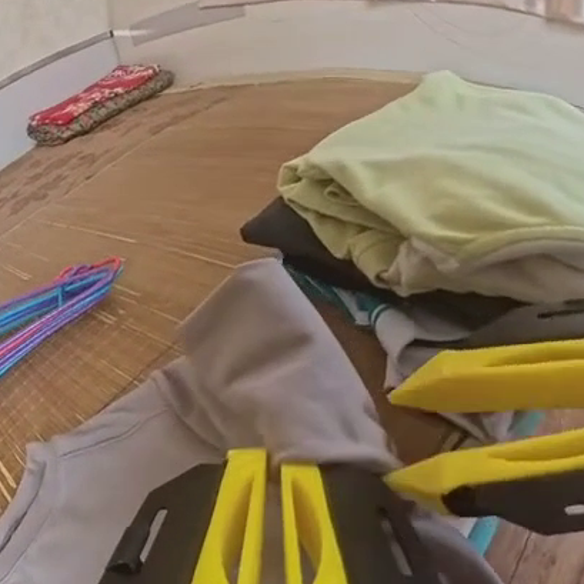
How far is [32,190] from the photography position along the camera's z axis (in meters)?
1.115

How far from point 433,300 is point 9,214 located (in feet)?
3.805

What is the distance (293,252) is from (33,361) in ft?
1.153

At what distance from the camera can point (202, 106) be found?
131.6 cm

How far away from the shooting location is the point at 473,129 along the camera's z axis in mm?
339

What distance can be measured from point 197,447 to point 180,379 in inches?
2.77

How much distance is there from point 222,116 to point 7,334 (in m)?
0.867

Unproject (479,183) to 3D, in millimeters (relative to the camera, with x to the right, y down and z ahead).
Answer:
(117, -76, 252)

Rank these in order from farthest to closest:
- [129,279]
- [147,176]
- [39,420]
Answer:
[147,176]
[129,279]
[39,420]

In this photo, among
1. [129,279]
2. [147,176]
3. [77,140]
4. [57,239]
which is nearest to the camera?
[129,279]

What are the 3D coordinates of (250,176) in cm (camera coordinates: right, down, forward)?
(-7.2, -21.3, 74.6)

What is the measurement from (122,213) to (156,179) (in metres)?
0.140

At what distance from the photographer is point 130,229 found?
677 mm

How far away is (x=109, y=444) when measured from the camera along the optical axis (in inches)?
12.33

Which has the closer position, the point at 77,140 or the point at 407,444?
the point at 407,444

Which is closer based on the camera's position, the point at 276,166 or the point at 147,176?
the point at 276,166

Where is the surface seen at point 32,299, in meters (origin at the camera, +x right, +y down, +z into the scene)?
(-0.343, -0.015, 0.487)

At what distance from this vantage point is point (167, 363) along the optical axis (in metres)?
0.398

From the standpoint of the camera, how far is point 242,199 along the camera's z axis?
67.4 centimetres

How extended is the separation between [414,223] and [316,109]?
0.894 meters

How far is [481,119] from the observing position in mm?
369

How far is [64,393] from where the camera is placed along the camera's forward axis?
0.393 meters

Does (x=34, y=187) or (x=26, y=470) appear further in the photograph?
(x=34, y=187)
